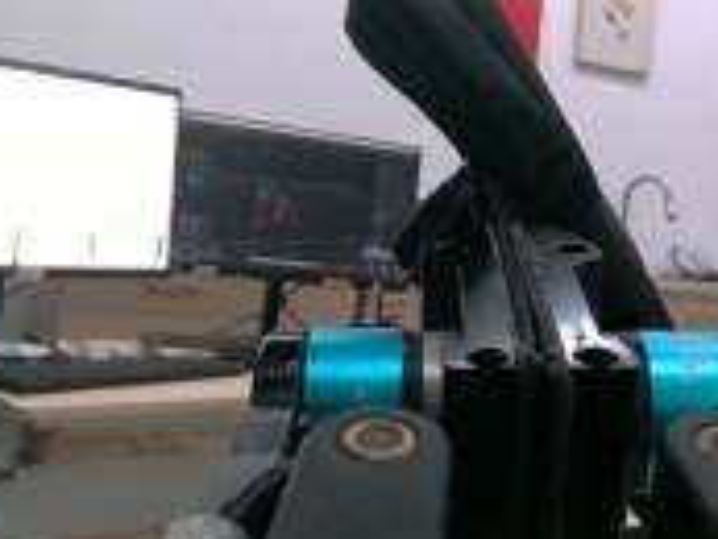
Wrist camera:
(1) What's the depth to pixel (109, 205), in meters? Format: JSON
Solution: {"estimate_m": 1.648}
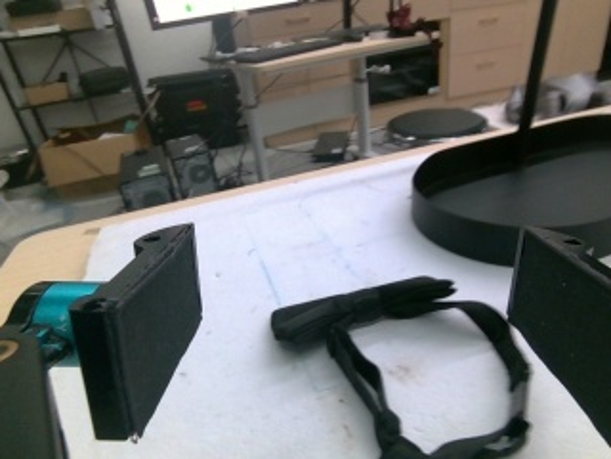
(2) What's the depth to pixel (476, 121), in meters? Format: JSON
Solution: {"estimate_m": 1.276}
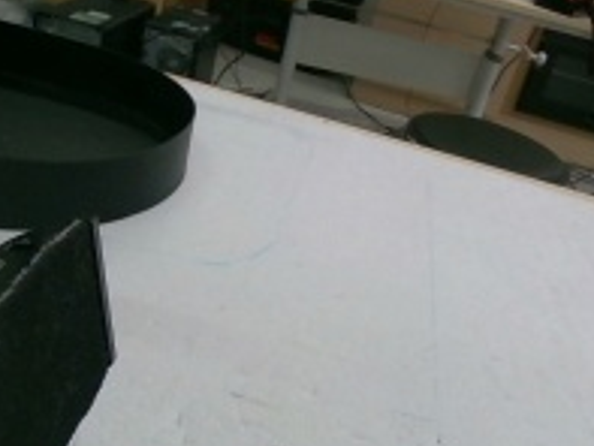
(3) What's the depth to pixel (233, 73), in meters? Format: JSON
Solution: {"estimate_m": 2.565}
